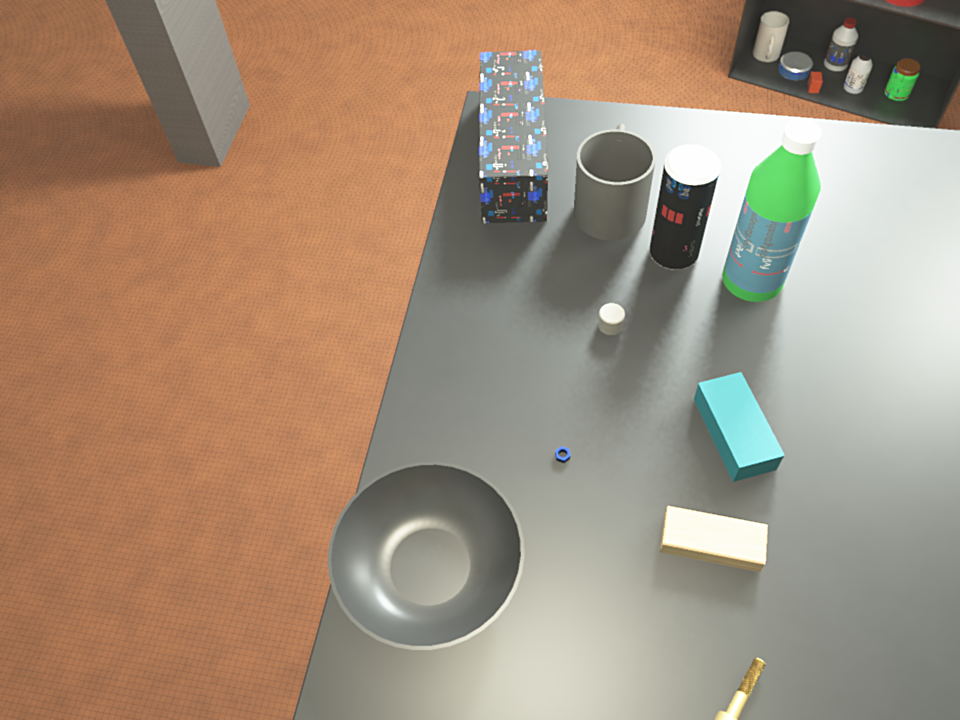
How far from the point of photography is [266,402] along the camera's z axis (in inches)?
74.59

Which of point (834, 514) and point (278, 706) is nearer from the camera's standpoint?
point (834, 514)

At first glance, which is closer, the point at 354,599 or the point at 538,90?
the point at 354,599

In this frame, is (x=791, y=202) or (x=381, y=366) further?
(x=381, y=366)

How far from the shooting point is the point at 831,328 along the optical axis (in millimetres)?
880

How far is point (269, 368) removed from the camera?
1944 mm

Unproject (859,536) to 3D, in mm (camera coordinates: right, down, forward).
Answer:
(329, 153, 758)

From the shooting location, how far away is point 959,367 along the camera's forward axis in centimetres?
84.8

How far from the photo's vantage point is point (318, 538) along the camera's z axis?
5.627 feet

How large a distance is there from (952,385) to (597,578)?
0.398m

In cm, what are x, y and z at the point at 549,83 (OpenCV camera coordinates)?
(19.3, -76.9, 243.1)

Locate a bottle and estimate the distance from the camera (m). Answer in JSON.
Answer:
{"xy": [774, 215], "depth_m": 0.798}

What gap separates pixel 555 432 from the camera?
829mm

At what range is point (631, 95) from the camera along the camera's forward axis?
2.388 m

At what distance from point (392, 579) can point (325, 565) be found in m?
0.980

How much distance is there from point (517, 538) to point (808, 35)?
7.266 feet

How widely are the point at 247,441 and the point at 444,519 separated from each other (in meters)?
1.159

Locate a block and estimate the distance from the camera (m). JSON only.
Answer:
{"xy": [714, 539], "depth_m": 0.741}

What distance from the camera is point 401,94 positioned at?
2.434m
